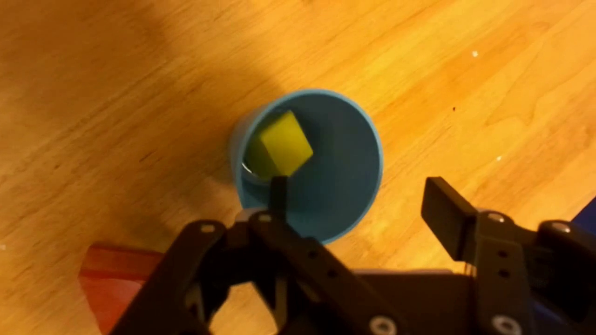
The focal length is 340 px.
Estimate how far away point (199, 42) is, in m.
0.198
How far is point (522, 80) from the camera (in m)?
0.301
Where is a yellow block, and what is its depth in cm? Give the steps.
Position in the image: (289, 144)
Opposite edges: (262, 129), (293, 173)
Size in pixels = sqrt((293 - 262)^2 + (173 - 129)^2) = 54 px
True size: about 3.3 cm
Depth = focal length * true size / size in pixels = 340 * 3.3 / 54 = 20.8 cm
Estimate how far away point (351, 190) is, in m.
0.195
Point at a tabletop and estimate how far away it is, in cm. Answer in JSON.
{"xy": [489, 116], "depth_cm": 29.5}
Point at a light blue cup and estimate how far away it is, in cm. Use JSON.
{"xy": [344, 153], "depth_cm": 20.0}
